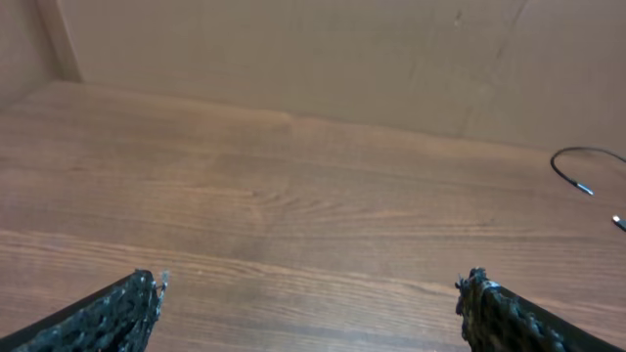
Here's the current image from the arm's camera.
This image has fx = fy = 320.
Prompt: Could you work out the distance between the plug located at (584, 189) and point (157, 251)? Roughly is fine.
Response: approx. 73 centimetres

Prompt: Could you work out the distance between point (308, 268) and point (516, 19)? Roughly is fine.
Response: approx. 55 centimetres

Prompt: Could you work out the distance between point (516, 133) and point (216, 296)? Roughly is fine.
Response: approx. 67 centimetres

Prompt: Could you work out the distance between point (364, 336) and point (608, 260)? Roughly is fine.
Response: approx. 40 centimetres

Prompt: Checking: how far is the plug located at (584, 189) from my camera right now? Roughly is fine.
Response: approx. 59 centimetres

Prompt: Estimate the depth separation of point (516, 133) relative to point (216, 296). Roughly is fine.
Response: approx. 33 centimetres

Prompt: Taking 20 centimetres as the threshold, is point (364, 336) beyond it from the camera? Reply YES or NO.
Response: YES

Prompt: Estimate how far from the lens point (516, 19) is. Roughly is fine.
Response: approx. 54 centimetres

